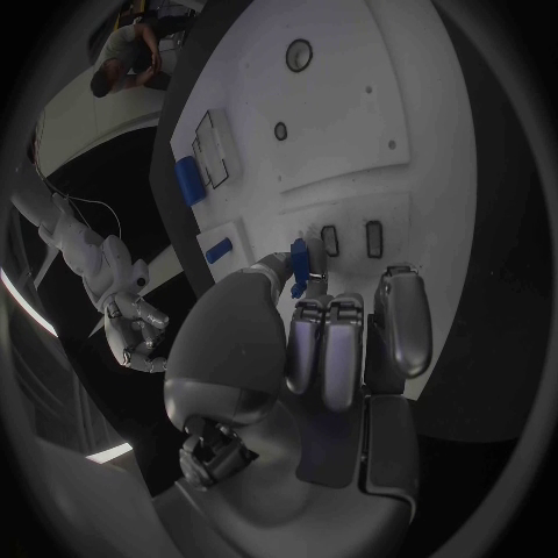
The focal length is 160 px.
Say which is more distant from the camera: the spot at (322, 213) or the spot at (392, 174).
=> the spot at (322, 213)
distance camera the spot at (271, 183)
No need to be exact.
=> 14 cm
Report the point-to-point distance between the spot at (322, 213) and the spot at (362, 140). No need to be exact.
=> 6 cm
How much distance separates the camera from the spot at (294, 187)? No need to be exact.
=> 13 cm
